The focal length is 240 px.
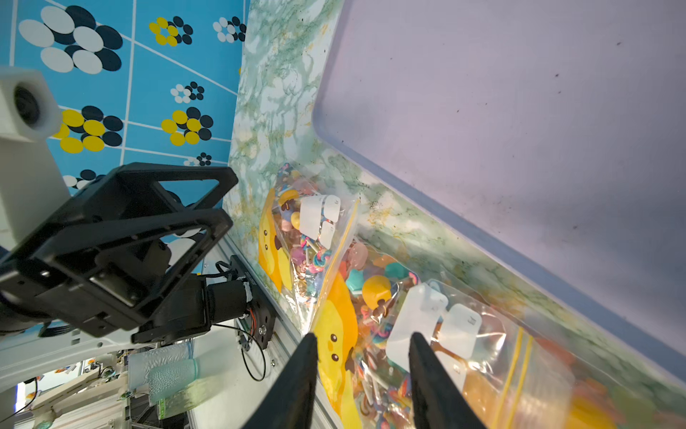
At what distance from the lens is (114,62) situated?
0.456 metres

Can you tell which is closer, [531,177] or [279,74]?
[531,177]

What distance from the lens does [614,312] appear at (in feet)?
0.425

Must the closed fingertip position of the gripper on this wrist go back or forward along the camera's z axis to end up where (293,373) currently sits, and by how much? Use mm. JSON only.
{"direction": "back", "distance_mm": 24}

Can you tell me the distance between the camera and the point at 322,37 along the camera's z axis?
32.3 centimetres

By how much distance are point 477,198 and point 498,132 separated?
0.046 metres

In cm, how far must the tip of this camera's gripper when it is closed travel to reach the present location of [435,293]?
8.3

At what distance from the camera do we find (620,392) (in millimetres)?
125

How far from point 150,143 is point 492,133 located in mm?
659

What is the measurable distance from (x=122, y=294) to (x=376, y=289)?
0.173 metres

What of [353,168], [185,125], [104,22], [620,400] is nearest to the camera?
[620,400]

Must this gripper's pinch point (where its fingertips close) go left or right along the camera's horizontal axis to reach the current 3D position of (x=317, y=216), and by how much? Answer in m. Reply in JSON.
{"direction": "left", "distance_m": 0.041}

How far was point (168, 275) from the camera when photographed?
6.58 inches

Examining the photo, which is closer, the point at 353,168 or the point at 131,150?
the point at 353,168

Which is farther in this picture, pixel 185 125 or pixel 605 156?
pixel 185 125

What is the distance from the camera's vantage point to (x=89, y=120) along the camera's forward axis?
45.7cm

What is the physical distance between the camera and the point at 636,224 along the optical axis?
4.91 inches

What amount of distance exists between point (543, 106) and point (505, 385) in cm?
15.6

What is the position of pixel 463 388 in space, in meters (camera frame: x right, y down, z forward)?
(0.061, 0.095, 0.136)

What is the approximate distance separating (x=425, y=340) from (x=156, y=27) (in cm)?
69.6

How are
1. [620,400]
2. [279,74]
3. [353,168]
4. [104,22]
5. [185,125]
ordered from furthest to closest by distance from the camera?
[185,125], [104,22], [279,74], [353,168], [620,400]

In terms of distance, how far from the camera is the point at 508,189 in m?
0.165

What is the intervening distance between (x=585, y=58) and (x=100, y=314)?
34.2cm

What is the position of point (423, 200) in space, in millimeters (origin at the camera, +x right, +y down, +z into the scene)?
(58, -8, 207)

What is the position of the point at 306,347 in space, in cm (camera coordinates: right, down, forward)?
(-1.7, 4.4, 8.2)

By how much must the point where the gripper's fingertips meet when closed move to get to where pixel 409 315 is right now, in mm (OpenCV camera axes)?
(36, 17, 68)

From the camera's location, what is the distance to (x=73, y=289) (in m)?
0.143
